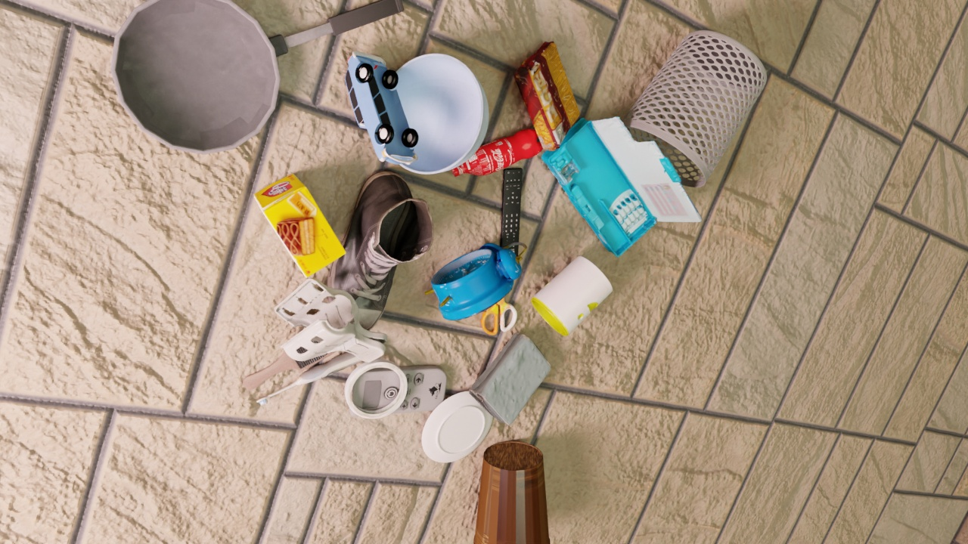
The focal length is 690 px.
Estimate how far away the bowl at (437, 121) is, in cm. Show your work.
Edges: (439, 53), (439, 173)
Real span parallel to the image plane ≈ 15.7 cm
Span in the image = 173 - 53 = 120 px
Distance = focal length * real span / span in the image = 690 * 15.7 / 120 = 90.3 cm
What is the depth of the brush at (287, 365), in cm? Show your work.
Edges: (246, 389), (322, 357)
Real span parallel to the image plane ≈ 11.7 cm
Span in the image = sqrt((322 - 246)^2 + (389 - 357)^2) = 82 px
Distance = focal length * real span / span in the image = 690 * 11.7 / 82 = 98.5 cm
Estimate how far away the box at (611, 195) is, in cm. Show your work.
Edges: (542, 155), (700, 220)
Real span parallel to the image plane ≈ 26.6 cm
Span in the image = sqrt((700 - 542)^2 + (220 - 155)^2) = 171 px
Distance = focal length * real span / span in the image = 690 * 26.6 / 171 = 107.3 cm
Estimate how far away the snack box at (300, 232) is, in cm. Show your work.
Edges: (272, 182), (325, 267)
Real span parallel to the image plane ≈ 12.7 cm
Span in the image = sqrt((325 - 272)^2 + (267 - 182)^2) = 100 px
Distance = focal length * real span / span in the image = 690 * 12.7 / 100 = 87.6 cm
